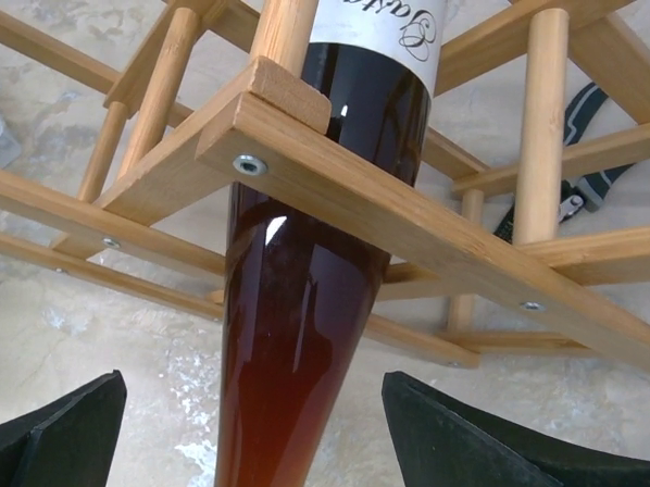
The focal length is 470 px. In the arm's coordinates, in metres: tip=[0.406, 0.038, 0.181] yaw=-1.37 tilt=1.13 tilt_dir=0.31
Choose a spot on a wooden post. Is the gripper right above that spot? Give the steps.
Wooden post: at (548, 44)
Spot straight below the gripper: (258, 385)
Gap right in the image ~ 0.110 m
Gap up in the image ~ 0.113 m
Image right, in the arm's axes = (cos(yaw), sin(yaw)) = (cos(-1.37), sin(-1.37)) = (0.199, -0.980)
Image up, in the arm's axes = (-sin(yaw), cos(yaw)) = (0.980, 0.199)
Move = gap right * image right + gap up * image up = 0.110 * (0.199, -0.980) + 0.113 * (0.980, 0.199) = (0.133, -0.085) m
New position = tip + move = (0.406, 0.038) + (0.133, -0.085) = (0.539, -0.047) m
Distance to move = sqrt(0.133**2 + (-0.085)**2) = 0.158 m
Lined up (within 0.02 m)? 0.158 >= 0.02, so no
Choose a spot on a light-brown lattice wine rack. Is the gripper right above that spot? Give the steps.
Light-brown lattice wine rack: at (263, 119)
Spot straight below the gripper: (258, 385)
Gap right in the image ~ 0.019 m
Gap up in the image ~ 0.040 m
Image right, in the arm's axes = (cos(yaw), sin(yaw)) = (cos(-1.37), sin(-1.37)) = (0.199, -0.980)
Image up, in the arm's axes = (-sin(yaw), cos(yaw)) = (0.980, 0.199)
Move = gap right * image right + gap up * image up = 0.019 * (0.199, -0.980) + 0.040 * (0.980, 0.199) = (0.043, -0.011) m
New position = tip + move = (0.406, 0.038) + (0.043, -0.011) = (0.449, 0.027) m
Distance to move = sqrt(0.043**2 + (-0.011)**2) = 0.044 m
Lined up (within 0.02 m)? 0.044 >= 0.02, so no
